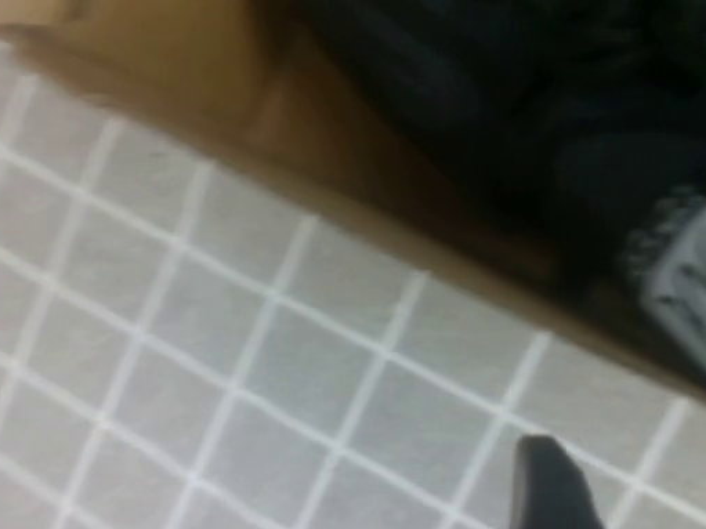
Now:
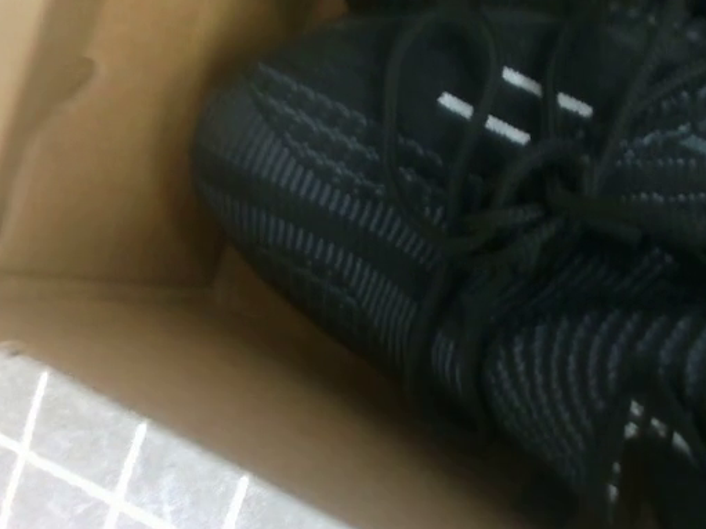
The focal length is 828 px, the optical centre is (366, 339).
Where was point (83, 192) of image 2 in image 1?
out of view
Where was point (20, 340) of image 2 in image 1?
[110, 95]
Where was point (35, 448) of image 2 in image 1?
[66, 283]
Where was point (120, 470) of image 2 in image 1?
[151, 306]
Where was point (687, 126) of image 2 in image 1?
out of view
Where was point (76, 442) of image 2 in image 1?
[108, 279]
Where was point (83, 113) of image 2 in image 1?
out of view
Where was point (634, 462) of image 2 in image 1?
on the gripper
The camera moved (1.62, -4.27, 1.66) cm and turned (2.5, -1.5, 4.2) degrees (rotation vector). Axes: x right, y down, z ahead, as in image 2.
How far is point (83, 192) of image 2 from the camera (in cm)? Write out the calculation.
Same point in image 1: out of view, so can't triangulate
Depth by eye: about 22.3 cm
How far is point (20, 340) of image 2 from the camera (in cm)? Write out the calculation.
Same point in image 1: (110, 95)
Lens distortion: small
Without the rotation = (110, 95) rotated by (-2.5, 1.5, -4.2) degrees = (121, 154)
Disparity in y = 154 - 340 = -186 px
Pixels from centre = 154 - 339 = -185 px
Depth = (focal length * move down - pixels from centre * move ahead) / disparity = (828 * (-4.27) - (-185) * 1.66) / (-186) = (-3535.56 - (-307.1)) / (-186) = -3228.46 / (-186) = 17.4 cm
